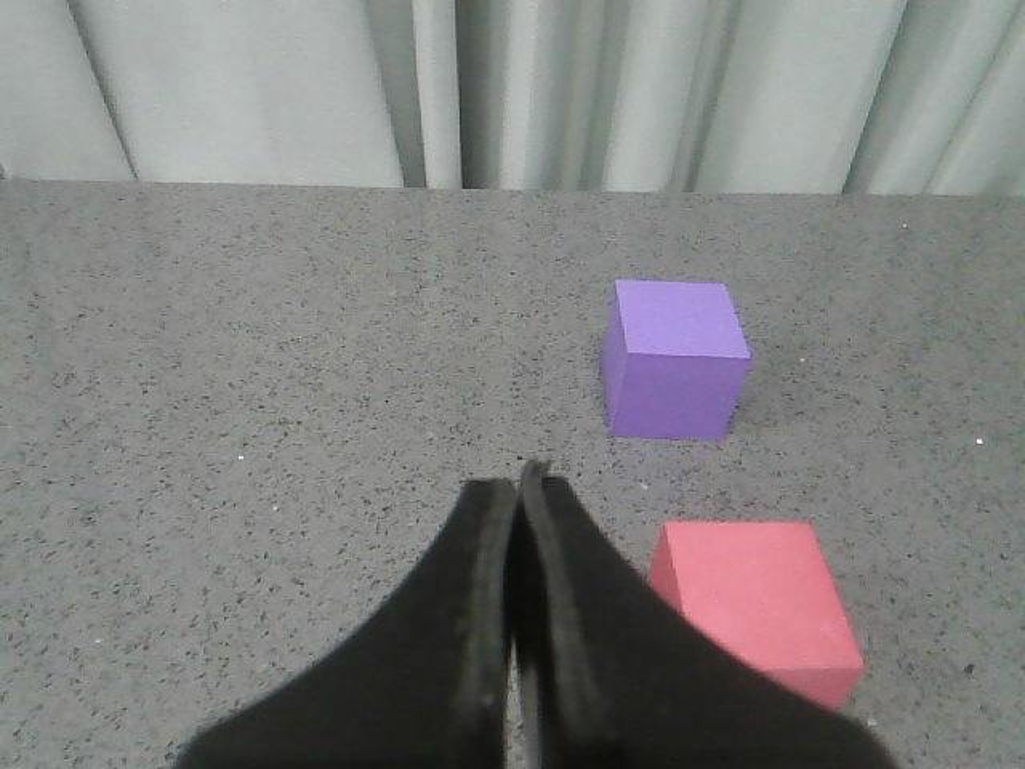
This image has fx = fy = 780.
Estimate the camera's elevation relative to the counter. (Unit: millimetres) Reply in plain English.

It's 308mm up.

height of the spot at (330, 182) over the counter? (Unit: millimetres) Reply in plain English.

It's 0mm up.

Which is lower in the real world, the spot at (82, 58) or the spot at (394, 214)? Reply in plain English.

The spot at (394, 214) is lower.

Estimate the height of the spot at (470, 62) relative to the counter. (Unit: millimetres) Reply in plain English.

Its height is 81mm.

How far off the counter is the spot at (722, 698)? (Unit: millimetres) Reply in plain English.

It's 245mm up.

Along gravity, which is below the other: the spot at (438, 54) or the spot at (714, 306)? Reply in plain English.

The spot at (714, 306) is lower.

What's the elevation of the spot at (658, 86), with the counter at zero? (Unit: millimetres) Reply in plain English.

It's 79mm up.

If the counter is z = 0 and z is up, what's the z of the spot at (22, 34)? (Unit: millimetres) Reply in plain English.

It's 107mm up.

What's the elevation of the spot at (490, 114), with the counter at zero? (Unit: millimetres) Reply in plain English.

Its height is 44mm.

